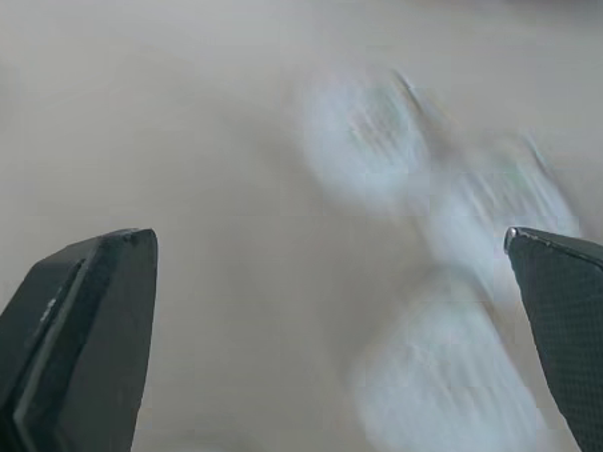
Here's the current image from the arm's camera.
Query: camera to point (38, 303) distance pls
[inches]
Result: 2.5 in, roughly.
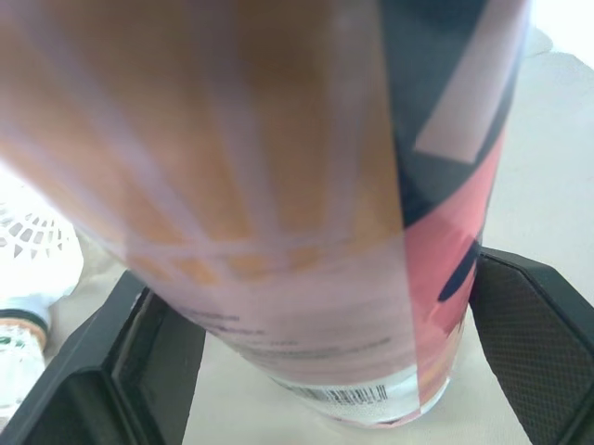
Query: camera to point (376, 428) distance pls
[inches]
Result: 3.4 in, roughly.
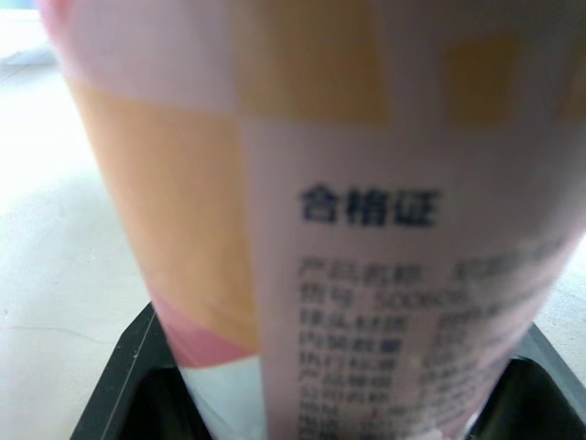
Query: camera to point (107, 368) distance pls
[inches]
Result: 2.4 in, roughly.
